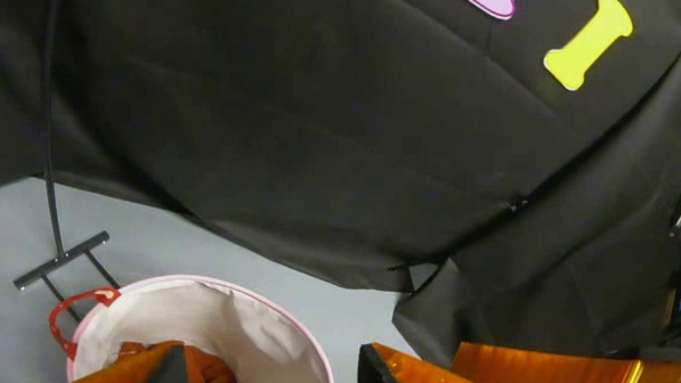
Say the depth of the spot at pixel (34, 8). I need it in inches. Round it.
Maybe 17 in.

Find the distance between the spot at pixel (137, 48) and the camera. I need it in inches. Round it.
The spot at pixel (137, 48) sits about 22 in away.

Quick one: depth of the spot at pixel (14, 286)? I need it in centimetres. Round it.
Somewhere near 61 cm.

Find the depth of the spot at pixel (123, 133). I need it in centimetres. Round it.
The spot at pixel (123, 133) sits about 71 cm away.

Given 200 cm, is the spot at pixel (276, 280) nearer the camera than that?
yes

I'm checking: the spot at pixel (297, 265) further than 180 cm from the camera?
no

